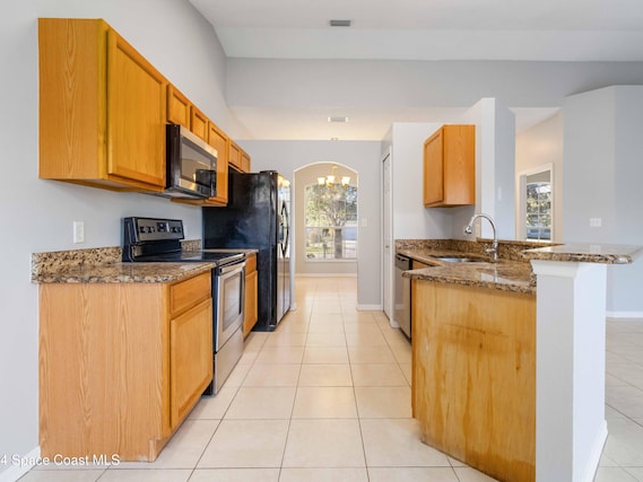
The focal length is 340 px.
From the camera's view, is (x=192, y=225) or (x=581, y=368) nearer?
(x=581, y=368)

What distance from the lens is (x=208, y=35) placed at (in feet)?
12.9

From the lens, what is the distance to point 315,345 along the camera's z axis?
10.8 ft

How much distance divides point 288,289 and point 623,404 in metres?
3.38

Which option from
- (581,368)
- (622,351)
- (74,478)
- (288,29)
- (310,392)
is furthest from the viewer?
(288,29)

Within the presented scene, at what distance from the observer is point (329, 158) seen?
4.90 m

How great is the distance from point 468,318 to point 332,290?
4.92 meters

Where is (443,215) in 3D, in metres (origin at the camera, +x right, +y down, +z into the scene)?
(1.42, -0.30, 3.99)

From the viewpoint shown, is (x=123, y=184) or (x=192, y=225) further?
(x=192, y=225)

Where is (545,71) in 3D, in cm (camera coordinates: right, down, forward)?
(300, -227, 458)

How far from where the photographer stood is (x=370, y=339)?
136 inches

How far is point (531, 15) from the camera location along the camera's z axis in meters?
3.78

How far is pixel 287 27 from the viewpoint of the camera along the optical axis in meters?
4.14

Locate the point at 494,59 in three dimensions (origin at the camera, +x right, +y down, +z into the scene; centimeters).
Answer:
(231, -243, 458)

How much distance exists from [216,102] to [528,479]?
4.40 meters

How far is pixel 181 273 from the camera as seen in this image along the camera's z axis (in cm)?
174

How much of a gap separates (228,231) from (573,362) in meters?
3.24

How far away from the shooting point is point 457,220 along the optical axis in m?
3.81

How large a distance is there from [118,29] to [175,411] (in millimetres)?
2327

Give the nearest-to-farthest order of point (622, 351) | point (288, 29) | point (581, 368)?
1. point (581, 368)
2. point (622, 351)
3. point (288, 29)

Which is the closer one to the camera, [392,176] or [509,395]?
[509,395]

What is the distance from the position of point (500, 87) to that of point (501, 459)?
465cm

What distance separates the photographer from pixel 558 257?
1.21 metres
